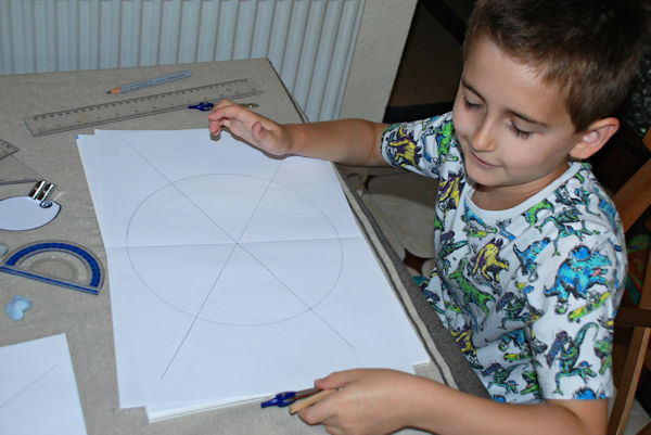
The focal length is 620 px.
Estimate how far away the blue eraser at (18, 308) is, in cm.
66.8
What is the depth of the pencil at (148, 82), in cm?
102.7
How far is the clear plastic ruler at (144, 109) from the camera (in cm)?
97.4
